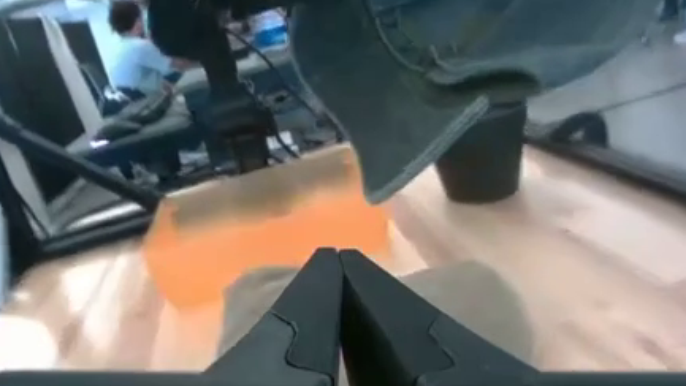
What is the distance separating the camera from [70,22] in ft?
12.372

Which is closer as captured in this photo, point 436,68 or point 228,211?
point 436,68

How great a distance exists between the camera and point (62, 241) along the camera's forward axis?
750 millimetres

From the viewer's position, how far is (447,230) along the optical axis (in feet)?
1.781

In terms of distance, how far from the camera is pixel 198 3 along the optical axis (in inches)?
10.62

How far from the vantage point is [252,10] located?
1.074 ft

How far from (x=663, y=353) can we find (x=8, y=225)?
764 mm

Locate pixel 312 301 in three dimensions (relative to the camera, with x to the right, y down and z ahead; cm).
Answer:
(-0.5, 1.6, 7.8)

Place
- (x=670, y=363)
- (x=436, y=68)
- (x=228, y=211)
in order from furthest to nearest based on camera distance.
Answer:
(x=228, y=211) > (x=670, y=363) > (x=436, y=68)

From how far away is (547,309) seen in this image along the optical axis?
396 millimetres

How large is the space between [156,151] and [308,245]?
2.908ft

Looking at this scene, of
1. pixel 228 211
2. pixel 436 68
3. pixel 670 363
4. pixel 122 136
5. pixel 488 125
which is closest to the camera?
pixel 436 68

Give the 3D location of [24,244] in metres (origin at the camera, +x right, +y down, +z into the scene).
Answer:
(-0.472, 0.077, 0.715)

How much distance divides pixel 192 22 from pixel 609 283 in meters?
0.351

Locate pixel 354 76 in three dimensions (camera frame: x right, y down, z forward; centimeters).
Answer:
(0.6, -7.7, 34.1)

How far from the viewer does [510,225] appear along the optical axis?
20.66 inches

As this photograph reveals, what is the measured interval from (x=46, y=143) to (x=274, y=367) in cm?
75.5

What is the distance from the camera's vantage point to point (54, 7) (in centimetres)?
368.8

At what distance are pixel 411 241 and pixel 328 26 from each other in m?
0.266

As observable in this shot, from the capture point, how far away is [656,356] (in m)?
0.334

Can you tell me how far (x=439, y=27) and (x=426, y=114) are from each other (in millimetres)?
53
